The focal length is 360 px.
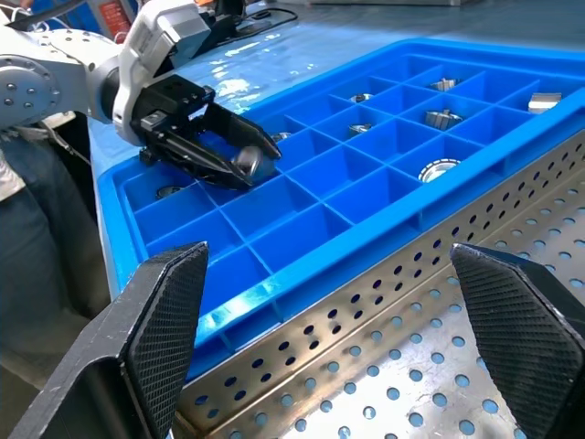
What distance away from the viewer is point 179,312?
78mm

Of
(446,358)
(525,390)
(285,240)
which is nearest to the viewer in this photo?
(525,390)

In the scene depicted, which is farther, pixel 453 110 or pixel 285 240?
pixel 453 110

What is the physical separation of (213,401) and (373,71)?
35.5 centimetres

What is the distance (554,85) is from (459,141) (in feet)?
0.340

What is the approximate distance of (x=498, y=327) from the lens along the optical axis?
81mm

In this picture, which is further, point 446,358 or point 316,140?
point 316,140

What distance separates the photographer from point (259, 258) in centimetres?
21.0

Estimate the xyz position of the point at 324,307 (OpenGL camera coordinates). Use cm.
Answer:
(1.9, -4.2, -17.5)

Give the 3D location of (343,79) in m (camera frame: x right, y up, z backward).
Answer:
(0.060, 0.149, -0.376)

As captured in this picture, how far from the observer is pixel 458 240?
212 millimetres

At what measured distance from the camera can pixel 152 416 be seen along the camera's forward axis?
6.3 centimetres

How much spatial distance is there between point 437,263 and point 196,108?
204mm

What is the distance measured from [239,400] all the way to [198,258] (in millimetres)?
114

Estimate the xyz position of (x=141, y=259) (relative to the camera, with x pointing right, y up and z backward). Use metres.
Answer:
(-0.091, -0.024, -0.225)

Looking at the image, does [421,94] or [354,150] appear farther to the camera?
[421,94]

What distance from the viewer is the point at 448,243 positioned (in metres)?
0.208

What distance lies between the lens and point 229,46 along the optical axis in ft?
2.975

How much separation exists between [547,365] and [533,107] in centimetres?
27.2

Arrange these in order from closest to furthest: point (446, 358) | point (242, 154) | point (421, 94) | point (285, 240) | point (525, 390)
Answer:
point (525, 390), point (446, 358), point (285, 240), point (242, 154), point (421, 94)

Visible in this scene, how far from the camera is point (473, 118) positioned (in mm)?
271

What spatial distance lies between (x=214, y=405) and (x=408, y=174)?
0.176m

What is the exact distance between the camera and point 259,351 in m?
0.164
